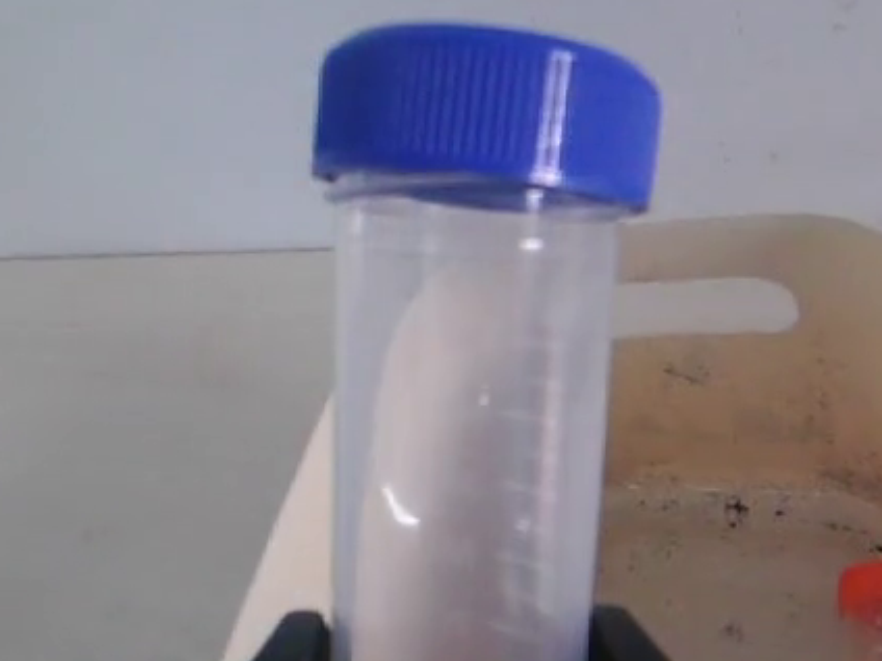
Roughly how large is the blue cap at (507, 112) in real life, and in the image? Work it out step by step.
Real size ~ 3.1 cm
Edges: (321, 94), (658, 128)
Apparent size = sqrt((658 - 321)**2 + (128 - 94)**2) = 339 px
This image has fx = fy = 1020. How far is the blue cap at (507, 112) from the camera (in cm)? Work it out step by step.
Distance = focal length * real size / apparent size = 1020 * 3.1 / 339 = 9.3 cm
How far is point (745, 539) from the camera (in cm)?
37.9
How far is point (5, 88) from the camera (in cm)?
55.2
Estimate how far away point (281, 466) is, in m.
0.498
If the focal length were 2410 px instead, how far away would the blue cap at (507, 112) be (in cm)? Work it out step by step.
Distance = focal length * real size / apparent size = 2410 * 3.1 / 339 = 22.0 cm
